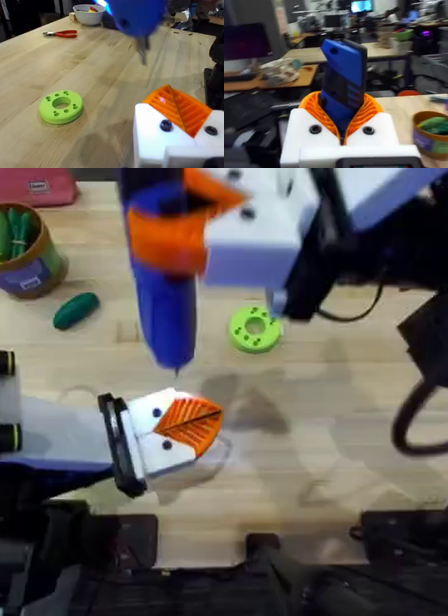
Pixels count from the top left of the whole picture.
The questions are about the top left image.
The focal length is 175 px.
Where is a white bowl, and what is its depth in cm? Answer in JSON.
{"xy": [89, 14], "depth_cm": 78.5}
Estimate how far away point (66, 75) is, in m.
0.491
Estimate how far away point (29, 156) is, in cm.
29.2
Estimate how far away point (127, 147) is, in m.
0.322
